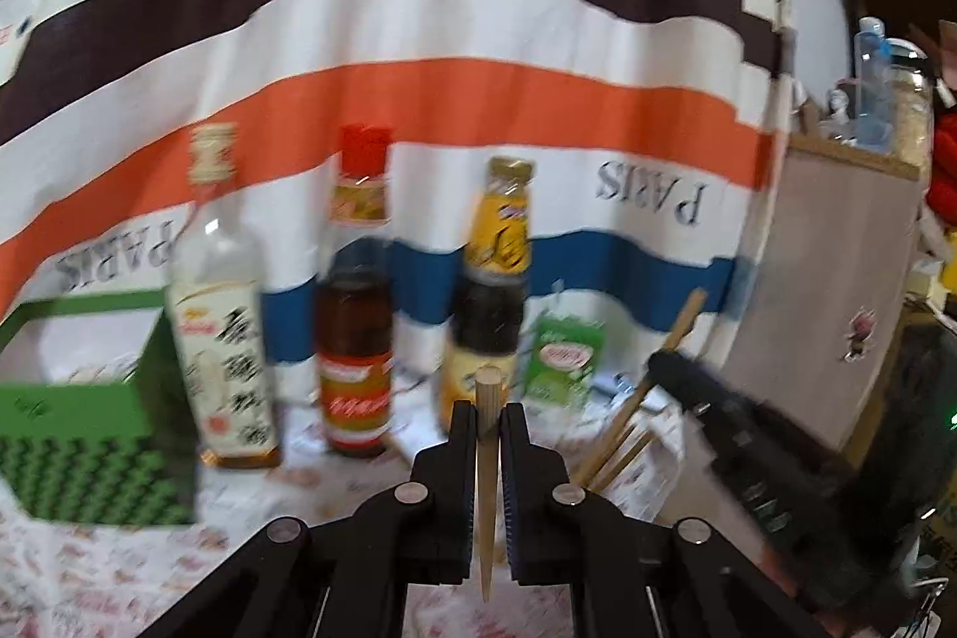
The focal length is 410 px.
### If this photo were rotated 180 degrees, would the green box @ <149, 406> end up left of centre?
no

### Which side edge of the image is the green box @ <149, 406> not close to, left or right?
right

